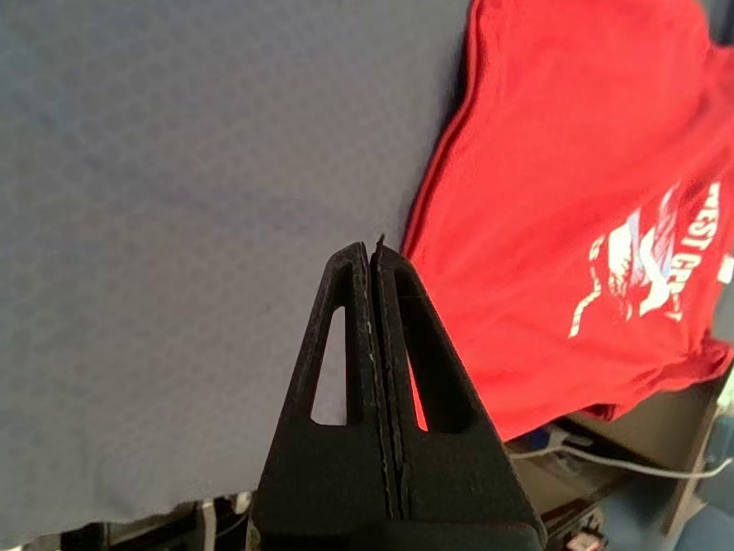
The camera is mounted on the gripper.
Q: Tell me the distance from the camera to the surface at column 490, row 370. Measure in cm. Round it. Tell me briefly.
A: Roughly 34 cm.
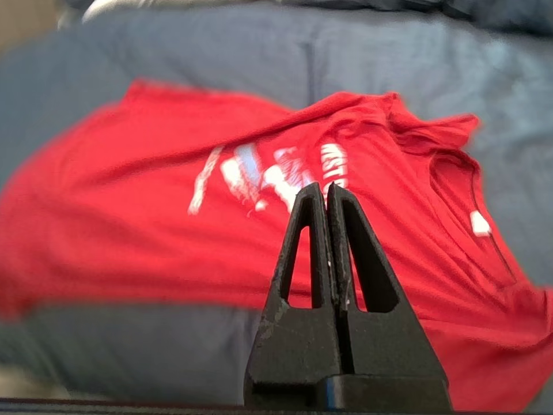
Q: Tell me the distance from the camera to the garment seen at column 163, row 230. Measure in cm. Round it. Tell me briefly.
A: Roughly 39 cm.
